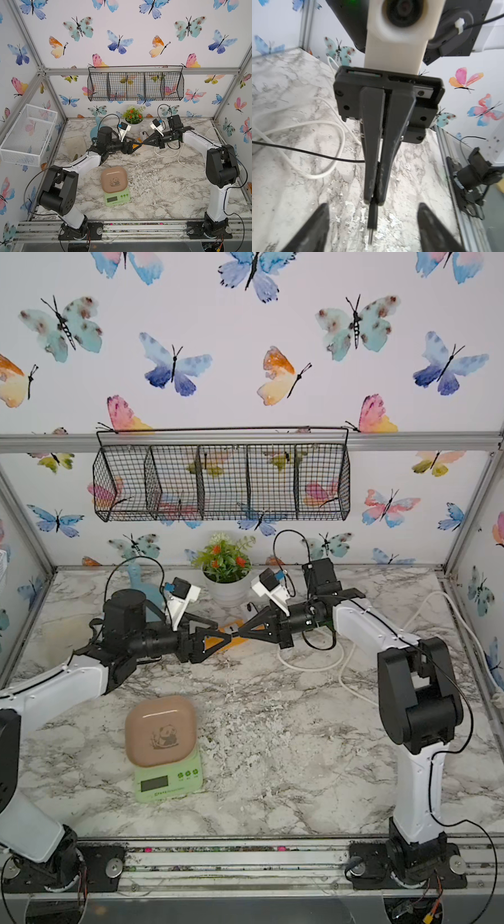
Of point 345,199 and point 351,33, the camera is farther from point 345,199.
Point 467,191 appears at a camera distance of 0.47 metres.
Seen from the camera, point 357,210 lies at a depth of 0.28 metres.
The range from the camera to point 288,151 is 0.28 metres.
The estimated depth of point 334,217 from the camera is 0.25 metres.
